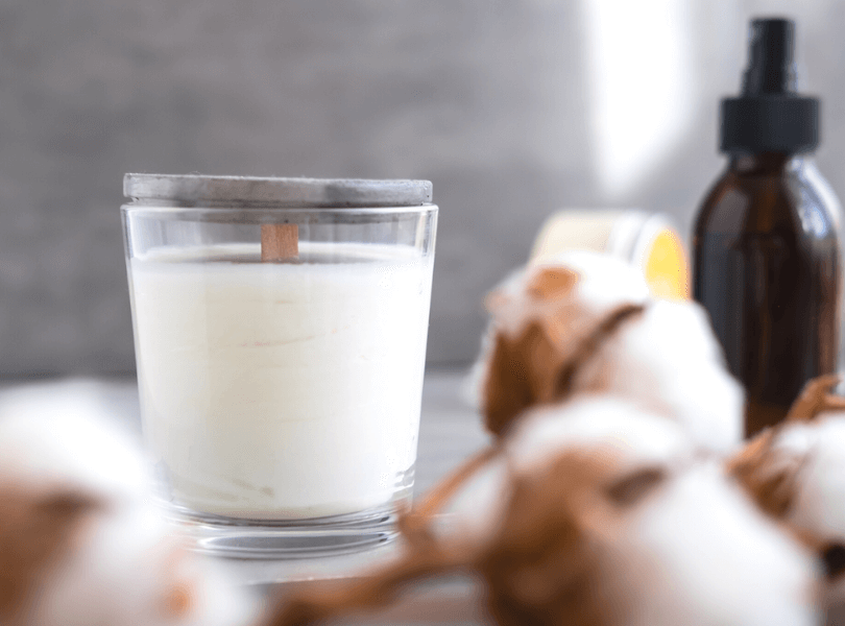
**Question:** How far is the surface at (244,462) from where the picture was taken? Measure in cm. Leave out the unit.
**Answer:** 30.1

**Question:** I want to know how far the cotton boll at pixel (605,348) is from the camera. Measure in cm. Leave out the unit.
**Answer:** 27.3

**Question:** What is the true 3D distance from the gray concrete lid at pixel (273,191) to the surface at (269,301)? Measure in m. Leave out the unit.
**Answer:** 0.026

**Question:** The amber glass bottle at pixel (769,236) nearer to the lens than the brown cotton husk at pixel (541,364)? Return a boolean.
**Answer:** false

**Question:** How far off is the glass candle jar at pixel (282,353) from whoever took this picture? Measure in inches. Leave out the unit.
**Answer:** 11.7

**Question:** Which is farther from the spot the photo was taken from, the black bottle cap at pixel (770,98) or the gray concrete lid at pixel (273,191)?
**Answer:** black bottle cap

